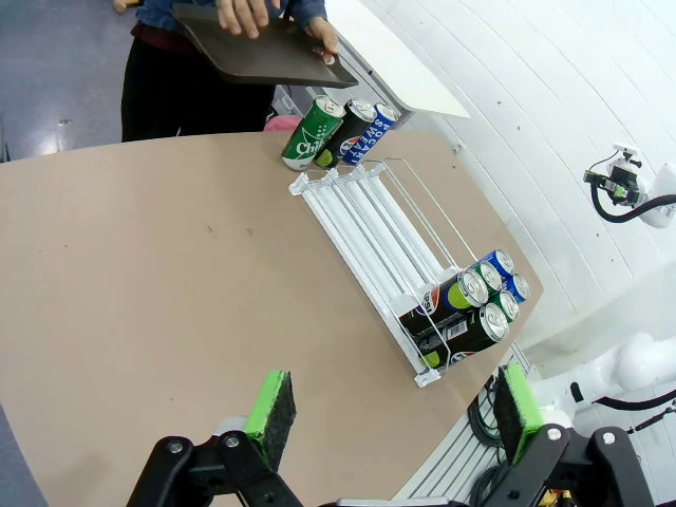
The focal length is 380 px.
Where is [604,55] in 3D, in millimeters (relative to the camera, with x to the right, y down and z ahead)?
(1293, -981, 1335)

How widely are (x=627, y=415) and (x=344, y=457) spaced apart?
2031mm

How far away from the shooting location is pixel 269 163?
60.9cm

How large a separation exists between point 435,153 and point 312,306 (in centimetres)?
70.5

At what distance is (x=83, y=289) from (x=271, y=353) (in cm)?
22.8

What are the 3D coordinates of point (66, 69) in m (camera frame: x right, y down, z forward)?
(-1.425, -0.992, 1.465)

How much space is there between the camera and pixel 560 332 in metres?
1.888

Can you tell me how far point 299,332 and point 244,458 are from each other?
1.288ft

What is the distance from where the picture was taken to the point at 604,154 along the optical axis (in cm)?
150.5

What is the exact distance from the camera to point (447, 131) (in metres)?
2.056

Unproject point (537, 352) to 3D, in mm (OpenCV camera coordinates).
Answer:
(1178, 556, 2004)

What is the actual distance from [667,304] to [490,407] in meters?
1.451

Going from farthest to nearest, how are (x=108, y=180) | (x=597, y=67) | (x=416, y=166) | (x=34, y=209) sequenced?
(x=597, y=67) → (x=416, y=166) → (x=108, y=180) → (x=34, y=209)

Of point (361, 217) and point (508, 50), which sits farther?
point (508, 50)

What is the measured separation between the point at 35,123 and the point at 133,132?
0.866 m

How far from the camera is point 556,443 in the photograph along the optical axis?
0.273 ft

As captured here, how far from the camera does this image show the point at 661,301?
56.83 inches

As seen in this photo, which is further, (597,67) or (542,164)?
(542,164)

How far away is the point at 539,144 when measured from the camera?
1724 mm

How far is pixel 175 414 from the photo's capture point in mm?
340

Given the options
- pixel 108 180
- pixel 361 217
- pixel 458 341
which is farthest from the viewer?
pixel 361 217

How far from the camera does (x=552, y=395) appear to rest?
850mm

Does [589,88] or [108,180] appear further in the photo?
[589,88]
